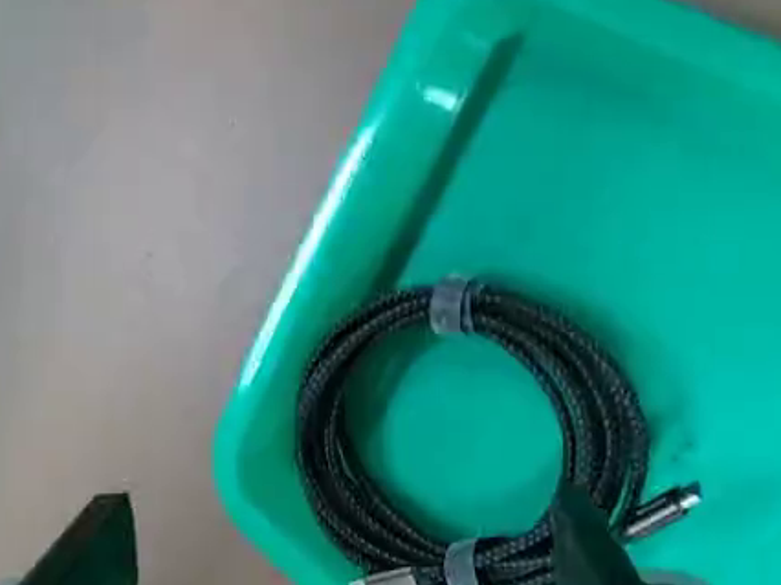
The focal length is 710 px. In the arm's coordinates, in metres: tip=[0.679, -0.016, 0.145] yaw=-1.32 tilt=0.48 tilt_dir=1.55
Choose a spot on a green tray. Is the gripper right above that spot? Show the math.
Green tray: at (743, 208)
Where the gripper would land: (526, 387)
Error right in the picture: about 0.078 m
Error up in the picture: about 0.069 m
Picture right, in the arm's axes = (cos(yaw), sin(yaw)) = (cos(-1.32), sin(-1.32)) = (0.248, -0.969)
Picture up, in the arm's axes = (-sin(yaw), cos(yaw)) = (0.969, 0.248)
Move = error right * picture right + error up * picture up = 0.078 * (0.248, -0.969) + 0.069 * (0.969, 0.248) = (0.086, -0.058) m
Target = tip + move = (0.679, -0.016) + (0.086, -0.058) = (0.765, -0.074) m
Distance to move = sqrt(0.086^2 + (-0.058)^2) = 0.104 m
Lined up (within 0.02 m)? 0.104 >= 0.02, so no
